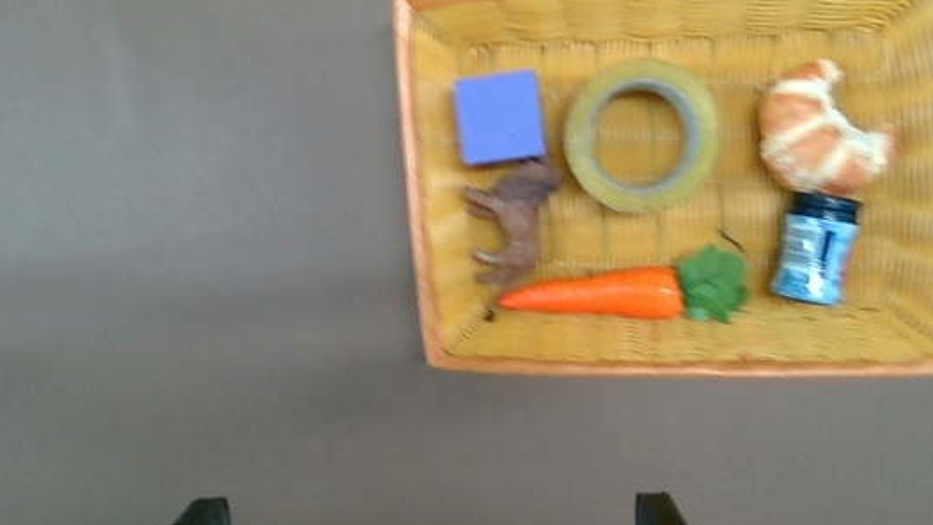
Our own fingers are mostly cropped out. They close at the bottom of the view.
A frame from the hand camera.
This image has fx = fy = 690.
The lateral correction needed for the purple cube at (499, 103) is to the right.
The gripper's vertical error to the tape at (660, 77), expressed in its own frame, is 0.15 m up.
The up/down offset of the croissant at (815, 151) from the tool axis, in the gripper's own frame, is 0.10 m up.
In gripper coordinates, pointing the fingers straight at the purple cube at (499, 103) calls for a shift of 0.03 m right and 0.13 m up.
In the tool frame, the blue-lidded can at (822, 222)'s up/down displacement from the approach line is 0.05 m up.
